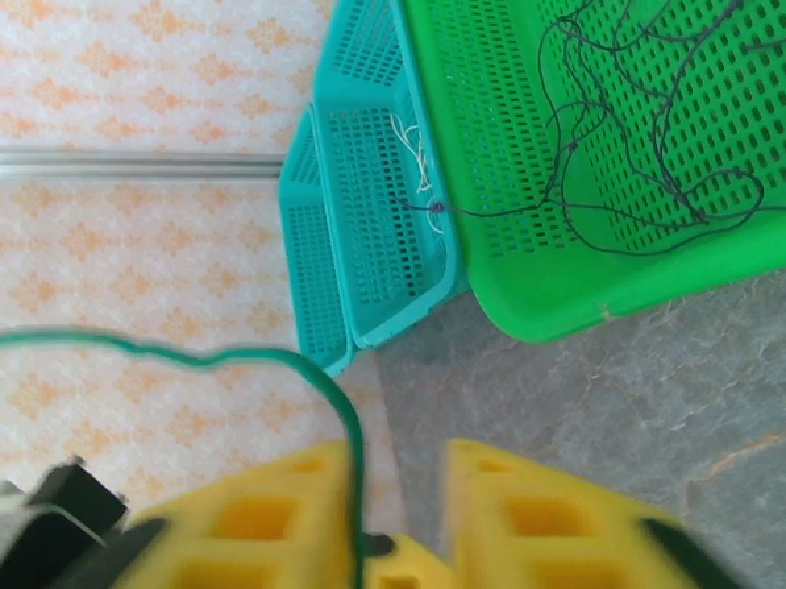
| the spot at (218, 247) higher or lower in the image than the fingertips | higher |
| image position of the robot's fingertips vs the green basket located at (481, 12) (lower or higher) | lower |
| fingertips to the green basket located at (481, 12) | 41.0cm |
